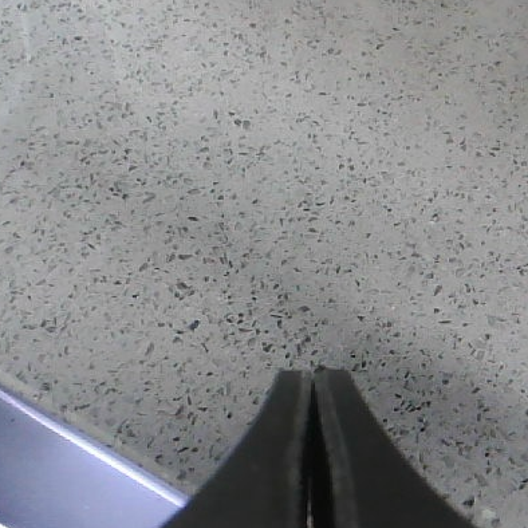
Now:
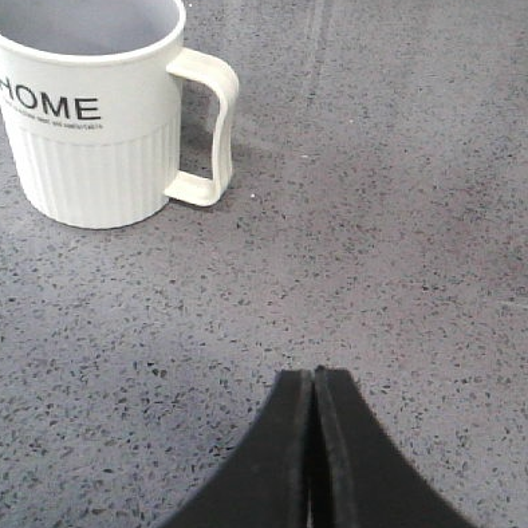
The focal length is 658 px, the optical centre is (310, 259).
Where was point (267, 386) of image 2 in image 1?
[359, 143]
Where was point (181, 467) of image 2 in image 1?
[268, 220]
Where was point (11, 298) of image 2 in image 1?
[77, 36]
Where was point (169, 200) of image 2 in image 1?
out of view
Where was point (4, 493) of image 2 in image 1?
[87, 235]
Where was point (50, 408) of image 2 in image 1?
[127, 154]
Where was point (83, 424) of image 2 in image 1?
[163, 172]
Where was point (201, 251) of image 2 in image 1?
out of view
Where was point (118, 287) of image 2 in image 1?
[192, 29]
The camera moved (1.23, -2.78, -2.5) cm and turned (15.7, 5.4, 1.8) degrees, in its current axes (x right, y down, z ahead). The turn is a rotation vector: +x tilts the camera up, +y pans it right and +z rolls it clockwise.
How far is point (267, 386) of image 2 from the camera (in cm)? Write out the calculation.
Same point in image 1: (359, 143)
Lens distortion: small
With the camera's turn undone = (359, 143) rotated by (-15.7, -5.4, -1.8) degrees = (296, 324)
Shift in y = 324 - 386 = -62 px
Pixels from centre = 324 - 259 = 65 px
Depth = (focal length * move down - pixels from centre * move ahead) / shift = (658 * (-2.78) - 65 * (-2.5)) / (-62) = (-1829.24 - (-162.5)) / (-62) = -1666.74 / (-62) = 26.9 cm
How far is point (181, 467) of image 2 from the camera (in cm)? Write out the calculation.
Same point in image 1: (268, 220)
Lens distortion: small
With the camera's turn undone = (268, 220) rotated by (-15.7, -5.4, -1.8) degrees = (205, 406)
Shift in y = 406 - 467 = -61 px
Pixels from centre = 406 - 259 = 147 px
Depth = (focal length * move down - pixels from centre * move ahead) / shift = (658 * (-2.78) - 147 * (-2.5)) / (-61) = (-1829.24 - (-367.5)) / (-61) = -1461.74 / (-61) = 24.0 cm
